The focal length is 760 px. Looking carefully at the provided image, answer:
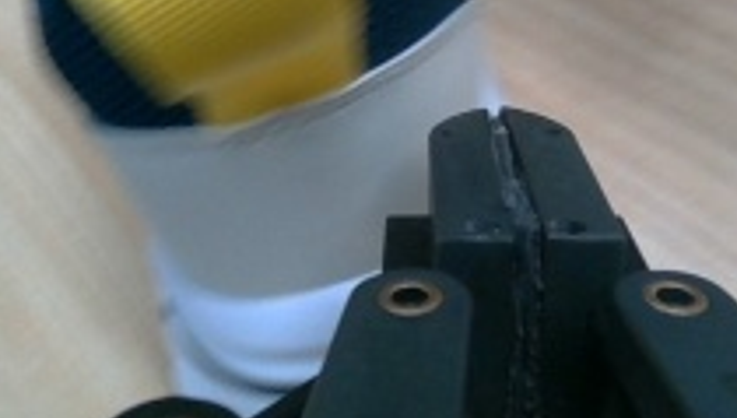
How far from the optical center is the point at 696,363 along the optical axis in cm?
6.2

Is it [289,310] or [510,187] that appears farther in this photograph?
[289,310]

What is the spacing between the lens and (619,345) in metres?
0.069

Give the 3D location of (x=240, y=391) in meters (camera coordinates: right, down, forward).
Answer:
(-0.022, 0.032, 0.140)

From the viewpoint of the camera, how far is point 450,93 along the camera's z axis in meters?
0.104

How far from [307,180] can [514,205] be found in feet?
0.101

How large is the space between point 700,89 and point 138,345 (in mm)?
142

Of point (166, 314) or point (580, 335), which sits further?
point (166, 314)

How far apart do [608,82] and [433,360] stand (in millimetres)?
137

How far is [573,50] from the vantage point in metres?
0.191

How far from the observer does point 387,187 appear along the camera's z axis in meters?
0.108

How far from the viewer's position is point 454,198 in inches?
3.39

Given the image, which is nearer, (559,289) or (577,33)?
(559,289)

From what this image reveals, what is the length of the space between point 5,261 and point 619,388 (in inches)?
6.53

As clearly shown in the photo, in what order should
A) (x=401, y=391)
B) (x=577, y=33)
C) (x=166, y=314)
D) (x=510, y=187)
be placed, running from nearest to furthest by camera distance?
(x=401, y=391)
(x=510, y=187)
(x=166, y=314)
(x=577, y=33)

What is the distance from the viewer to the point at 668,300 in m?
0.072

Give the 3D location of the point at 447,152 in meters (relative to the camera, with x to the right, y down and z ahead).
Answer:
(0.010, -0.007, 0.095)

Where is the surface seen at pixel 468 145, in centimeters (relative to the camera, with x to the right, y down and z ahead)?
(1.3, -0.8, 9.6)

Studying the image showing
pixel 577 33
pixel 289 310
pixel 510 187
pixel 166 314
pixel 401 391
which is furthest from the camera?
pixel 577 33

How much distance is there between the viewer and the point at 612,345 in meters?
0.071

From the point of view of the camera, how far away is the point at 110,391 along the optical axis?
0.169m

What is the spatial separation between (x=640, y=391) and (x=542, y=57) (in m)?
0.140
